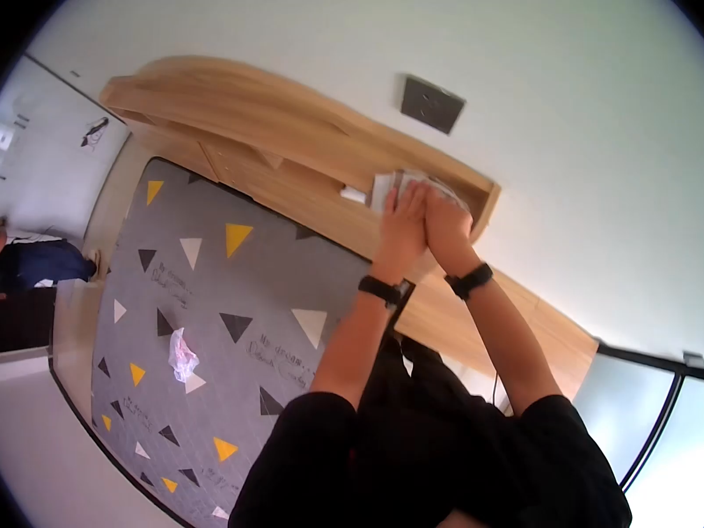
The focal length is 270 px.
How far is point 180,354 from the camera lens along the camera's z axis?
2.965 ft

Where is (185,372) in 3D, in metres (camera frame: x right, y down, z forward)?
(-0.727, 0.447, 0.935)

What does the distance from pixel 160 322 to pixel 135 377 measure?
0.396 m

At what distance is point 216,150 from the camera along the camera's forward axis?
0.725m

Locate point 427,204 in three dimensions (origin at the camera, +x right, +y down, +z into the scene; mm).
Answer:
(124, -100, 432)

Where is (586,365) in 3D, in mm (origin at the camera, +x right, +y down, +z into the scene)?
(947, 395, 727)

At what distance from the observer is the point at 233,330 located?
3.187 feet

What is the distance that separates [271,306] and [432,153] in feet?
2.557

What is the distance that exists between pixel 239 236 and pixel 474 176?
2.843 feet

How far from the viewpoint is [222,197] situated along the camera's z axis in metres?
1.003

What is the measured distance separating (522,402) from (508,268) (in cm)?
65.4

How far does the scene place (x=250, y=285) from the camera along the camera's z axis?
0.985m

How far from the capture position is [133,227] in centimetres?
104.0

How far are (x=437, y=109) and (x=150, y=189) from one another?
133.9 cm

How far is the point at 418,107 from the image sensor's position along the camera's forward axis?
340 millimetres

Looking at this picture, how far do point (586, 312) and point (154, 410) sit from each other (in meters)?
2.058

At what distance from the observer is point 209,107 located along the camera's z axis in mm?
546

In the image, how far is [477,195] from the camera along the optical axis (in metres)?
0.429
